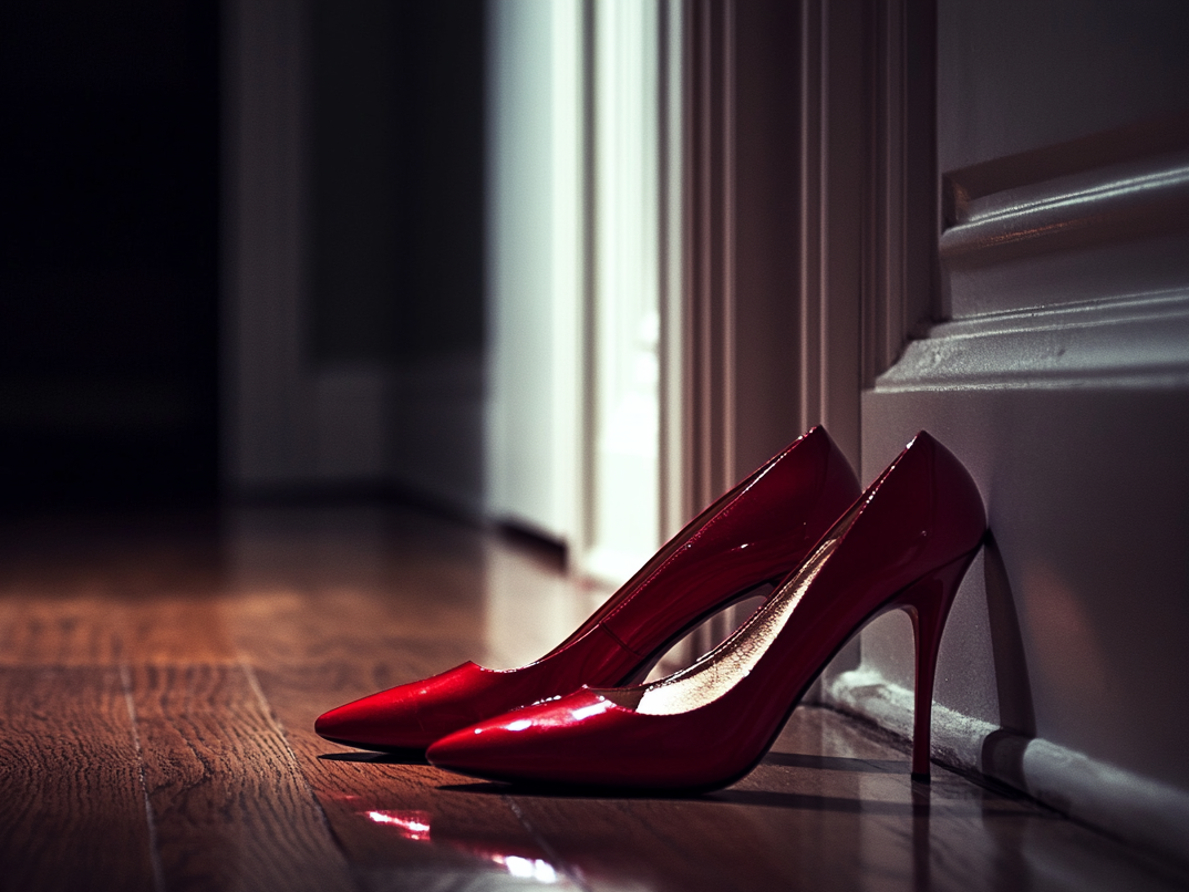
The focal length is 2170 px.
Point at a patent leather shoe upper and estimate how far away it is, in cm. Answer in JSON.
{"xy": [757, 656], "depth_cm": 83.0}
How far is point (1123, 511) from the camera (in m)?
0.799
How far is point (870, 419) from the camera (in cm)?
100.9
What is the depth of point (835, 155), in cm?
102.8
